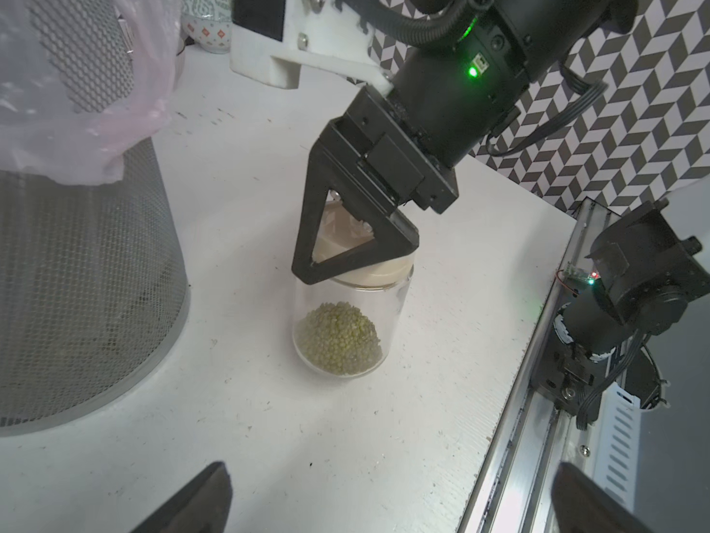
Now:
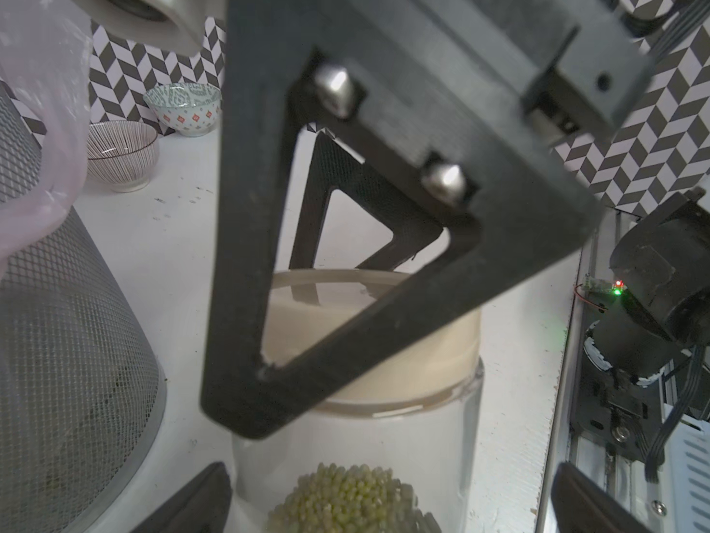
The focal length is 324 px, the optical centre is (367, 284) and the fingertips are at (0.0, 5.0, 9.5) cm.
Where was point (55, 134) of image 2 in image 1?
[146, 43]
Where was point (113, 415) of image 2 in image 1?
[157, 302]
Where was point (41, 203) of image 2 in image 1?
[151, 108]
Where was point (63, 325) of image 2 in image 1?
[135, 214]
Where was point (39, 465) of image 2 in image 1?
[104, 327]
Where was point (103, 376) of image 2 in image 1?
[155, 267]
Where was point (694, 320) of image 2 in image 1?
[639, 306]
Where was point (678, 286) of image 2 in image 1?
[630, 278]
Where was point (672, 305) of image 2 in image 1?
[622, 292]
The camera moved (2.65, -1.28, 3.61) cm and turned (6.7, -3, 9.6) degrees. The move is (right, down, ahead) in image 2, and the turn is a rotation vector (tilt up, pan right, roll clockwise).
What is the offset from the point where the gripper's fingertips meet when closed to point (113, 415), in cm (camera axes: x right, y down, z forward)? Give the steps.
In image 1: (157, 302)
Lens distortion: small
Corrected for the turn = (157, 302) rotated by (-6.7, 3, -9.6) degrees = (185, 372)
Shift in x = 185 - 113 = 72 px
Pixels from centre = 185 - 367 = -182 px
Depth = (focal length · move right - pixels from centre · move ahead) / shift = (324 · 2.65 - (-182) · 3.61) / 72 = (858.6 - (-657.02)) / 72 = 1515.62 / 72 = 21.1 cm
Right of the camera ≈ -16.7 cm
Down from the camera ≈ 8.0 cm
From the fingertips = (right, down, depth) - fingertips = (-16.7, 8.0, 21.1) - (0.0, 5.0, 9.5) = (-16.7, 3.0, 11.6) cm
Between the fingers? no
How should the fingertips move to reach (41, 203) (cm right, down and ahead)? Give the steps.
In image 1: (151, 108)
Lens distortion: small
Corrected for the turn = (151, 108) rotated by (-6.7, 3, -9.6) degrees = (163, 192)
Shift in x = 163 - 41 = 122 px
Pixels from centre = 163 - 367 = -204 px
Depth = (focal length · move right - pixels from centre · move ahead) / shift = (324 · 2.65 - (-204) · 3.61) / 122 = (858.6 - (-736.44)) / 122 = 1595.04 / 122 = 13.1 cm
Right of the camera ≈ -13.3 cm
Down from the camera ≈ -3.1 cm
From the fingertips = (right, down, depth) - fingertips = (-13.3, -3.1, 13.1) - (0.0, 5.0, 9.5) = (-13.3, -8.1, 3.6) cm
Between the fingers? no
